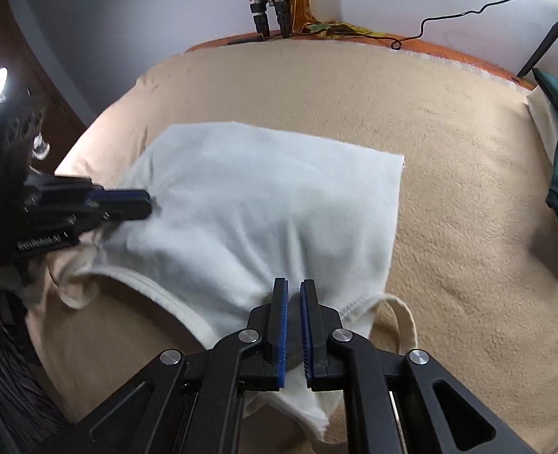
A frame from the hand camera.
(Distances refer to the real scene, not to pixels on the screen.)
The distance from the point at (142, 184) to the point at (217, 334) is 149 millimetres.
Seen from the camera, the point at (437, 47) lies at a depth of 258 millimetres.
The camera's distance to the point at (210, 186) comes out to 165 millimetres.
From the lens, the point at (142, 184) is about 197 millimetres away.
Comparing the point at (408, 252) and the point at (144, 192), the more distant object is the point at (144, 192).
The camera sees the point at (245, 323) at a depth of 118 millimetres.
From the viewpoint of this photo, the point at (217, 334) is 122 millimetres away.
